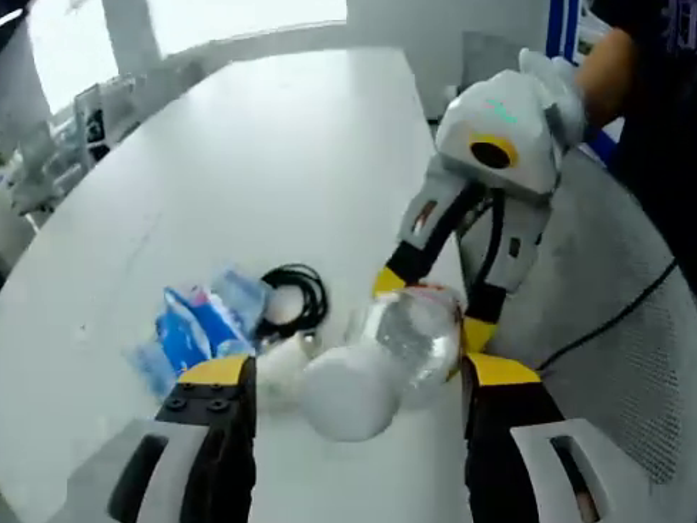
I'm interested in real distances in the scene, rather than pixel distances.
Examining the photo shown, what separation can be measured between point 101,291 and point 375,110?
0.818 metres

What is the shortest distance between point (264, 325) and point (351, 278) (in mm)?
131

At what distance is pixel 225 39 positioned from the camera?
1.814 metres

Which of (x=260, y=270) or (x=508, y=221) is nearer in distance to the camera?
(x=508, y=221)

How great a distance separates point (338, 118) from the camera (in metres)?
0.761

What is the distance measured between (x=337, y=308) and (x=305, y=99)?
32.20 inches

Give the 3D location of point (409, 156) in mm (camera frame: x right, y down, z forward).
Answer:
(129, -221, 599)

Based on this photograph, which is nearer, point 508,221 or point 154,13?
point 508,221

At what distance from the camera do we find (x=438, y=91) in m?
2.013

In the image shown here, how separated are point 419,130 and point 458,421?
646mm

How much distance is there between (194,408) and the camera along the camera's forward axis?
0.246 feet

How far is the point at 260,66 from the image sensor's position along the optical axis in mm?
1451

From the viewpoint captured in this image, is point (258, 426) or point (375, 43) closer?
point (258, 426)

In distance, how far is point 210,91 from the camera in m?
1.184

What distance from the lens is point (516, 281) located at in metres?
0.160

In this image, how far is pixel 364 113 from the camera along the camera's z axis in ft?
2.545

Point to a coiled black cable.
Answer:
[308, 292]

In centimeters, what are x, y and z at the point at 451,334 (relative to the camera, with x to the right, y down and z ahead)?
(4.1, 3.0, 11.4)
